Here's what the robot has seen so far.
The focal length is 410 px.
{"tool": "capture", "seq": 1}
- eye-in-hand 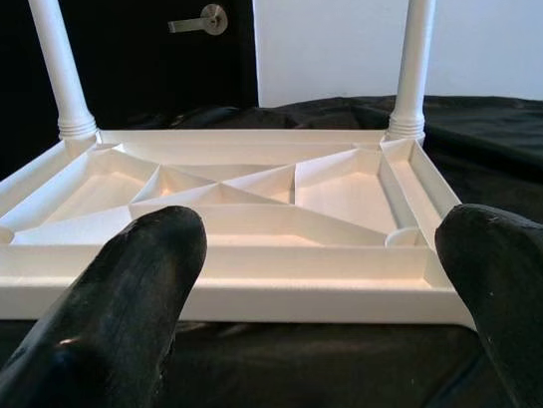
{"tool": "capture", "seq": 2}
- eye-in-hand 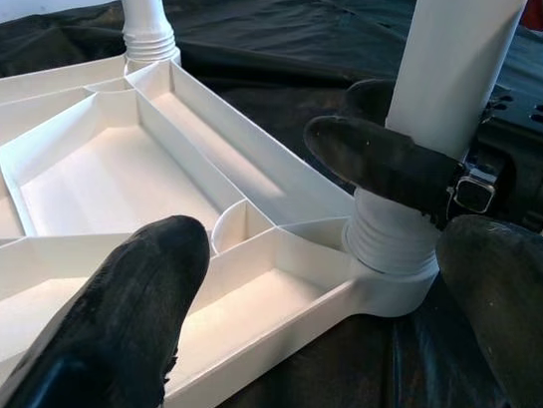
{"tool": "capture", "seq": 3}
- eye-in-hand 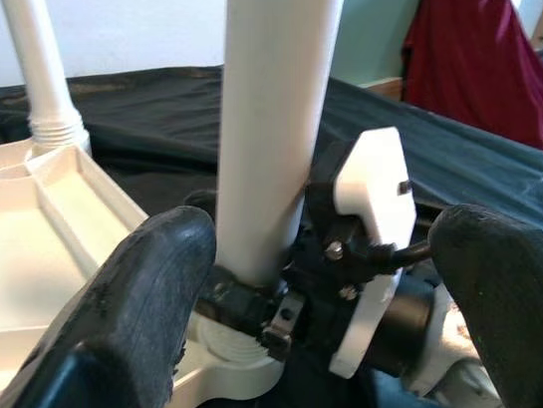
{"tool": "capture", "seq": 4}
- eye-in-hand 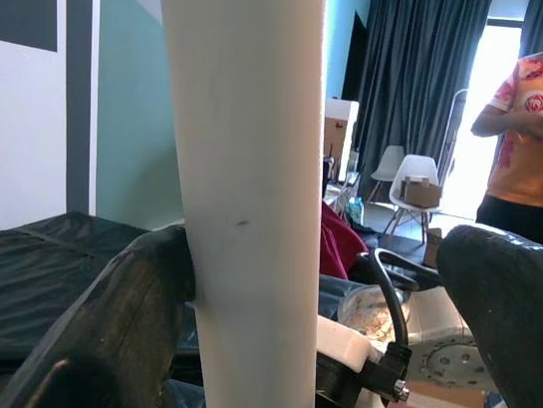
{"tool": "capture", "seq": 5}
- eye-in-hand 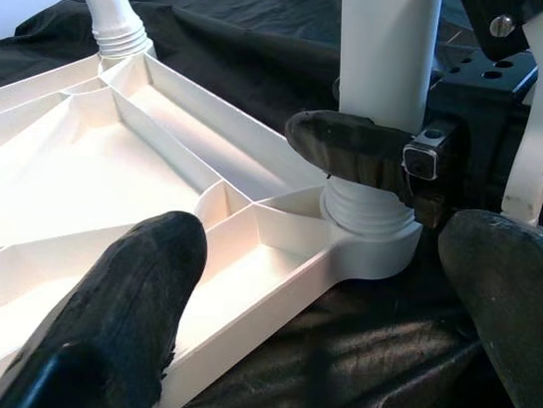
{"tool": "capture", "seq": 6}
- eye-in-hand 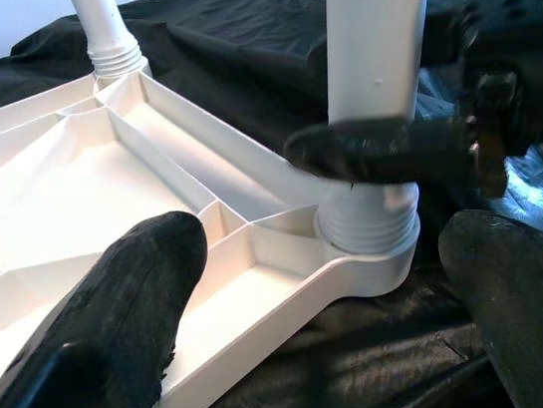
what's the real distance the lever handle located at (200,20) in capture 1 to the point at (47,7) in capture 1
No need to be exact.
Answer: A string stretched from the lever handle located at (200,20) in capture 1 to the point at (47,7) in capture 1 would measure 33 cm.
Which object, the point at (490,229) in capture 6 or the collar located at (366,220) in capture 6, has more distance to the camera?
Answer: Ranking the point at (490,229) in capture 6 and the collar located at (366,220) in capture 6 by depth, the farther comes out as the collar located at (366,220) in capture 6.
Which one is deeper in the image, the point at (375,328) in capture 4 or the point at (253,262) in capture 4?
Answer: Between the point at (253,262) in capture 4 and the point at (375,328) in capture 4, the greater distance from the camera belongs to the point at (375,328) in capture 4.
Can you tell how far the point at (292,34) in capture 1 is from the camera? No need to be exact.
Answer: The camera is separated from the point at (292,34) in capture 1 by 77 cm.
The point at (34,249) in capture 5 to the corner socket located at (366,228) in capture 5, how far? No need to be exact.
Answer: The segment joining the point at (34,249) in capture 5 and the corner socket located at (366,228) in capture 5 has a length of 17 cm.
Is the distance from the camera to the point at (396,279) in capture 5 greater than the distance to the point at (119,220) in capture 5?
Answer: no
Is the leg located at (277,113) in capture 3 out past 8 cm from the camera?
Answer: yes
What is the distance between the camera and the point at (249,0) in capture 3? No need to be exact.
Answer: From where the picture was taken, the point at (249,0) in capture 3 is about 14 cm away.
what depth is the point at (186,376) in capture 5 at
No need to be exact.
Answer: From where the picture was taken, the point at (186,376) in capture 5 is about 17 cm away.
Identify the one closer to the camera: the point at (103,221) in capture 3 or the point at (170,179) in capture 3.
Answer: The point at (103,221) in capture 3 and the point at (170,179) in capture 3 differ in depth, and the closer of them is the point at (103,221) in capture 3.
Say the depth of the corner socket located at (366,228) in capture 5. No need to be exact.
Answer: Seen from the camera, the corner socket located at (366,228) in capture 5 lies at a depth of 19 cm.
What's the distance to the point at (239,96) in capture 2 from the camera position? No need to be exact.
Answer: The depth of the point at (239,96) in capture 2 is 40 cm.
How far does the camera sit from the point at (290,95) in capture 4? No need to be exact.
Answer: The point at (290,95) in capture 4 lies at roughly 7 cm from the camera.
